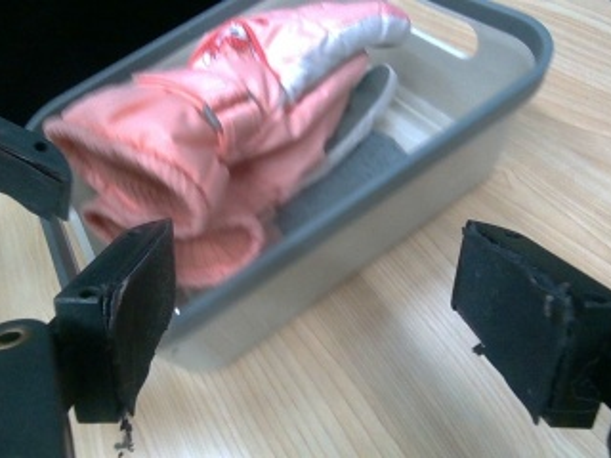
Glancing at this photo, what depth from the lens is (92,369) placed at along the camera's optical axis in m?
0.063

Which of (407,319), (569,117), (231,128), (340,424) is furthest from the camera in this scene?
(569,117)

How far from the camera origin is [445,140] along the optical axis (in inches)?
7.45

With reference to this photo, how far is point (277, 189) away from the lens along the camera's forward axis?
0.734ft

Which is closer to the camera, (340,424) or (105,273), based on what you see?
(105,273)

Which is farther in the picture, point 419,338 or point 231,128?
point 419,338

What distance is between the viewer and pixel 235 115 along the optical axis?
0.173 metres

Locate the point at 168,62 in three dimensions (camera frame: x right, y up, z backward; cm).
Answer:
(-9.6, 11.7, -28.3)

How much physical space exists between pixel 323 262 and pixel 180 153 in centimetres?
9.4

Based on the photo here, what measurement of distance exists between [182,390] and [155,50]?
0.222 metres

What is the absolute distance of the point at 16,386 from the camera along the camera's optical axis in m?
0.051

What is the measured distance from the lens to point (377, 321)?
0.788 feet

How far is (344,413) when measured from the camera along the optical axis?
217mm

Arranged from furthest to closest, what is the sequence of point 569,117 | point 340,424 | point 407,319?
point 569,117 → point 407,319 → point 340,424

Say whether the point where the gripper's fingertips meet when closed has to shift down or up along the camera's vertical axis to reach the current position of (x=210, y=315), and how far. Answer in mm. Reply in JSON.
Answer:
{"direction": "down", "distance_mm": 30}

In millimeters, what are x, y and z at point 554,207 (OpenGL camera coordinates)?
(150, 13, -261)

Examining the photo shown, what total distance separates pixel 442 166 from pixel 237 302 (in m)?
0.123

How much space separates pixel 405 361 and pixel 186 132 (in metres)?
0.163

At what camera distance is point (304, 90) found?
0.206 meters

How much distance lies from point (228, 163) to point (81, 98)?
155 millimetres

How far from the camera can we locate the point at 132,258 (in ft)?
0.247

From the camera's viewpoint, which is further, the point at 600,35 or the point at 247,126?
the point at 600,35

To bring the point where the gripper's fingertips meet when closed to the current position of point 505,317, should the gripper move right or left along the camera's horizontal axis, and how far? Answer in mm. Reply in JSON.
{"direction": "right", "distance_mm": 39}

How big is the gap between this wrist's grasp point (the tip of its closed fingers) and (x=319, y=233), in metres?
0.067

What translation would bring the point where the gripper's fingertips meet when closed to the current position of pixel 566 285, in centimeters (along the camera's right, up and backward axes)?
(4.4, -0.3, 3.9)

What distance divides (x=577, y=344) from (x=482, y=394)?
16.2cm

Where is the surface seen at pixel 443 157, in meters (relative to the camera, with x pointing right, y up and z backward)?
(0.063, 0.033, -0.197)
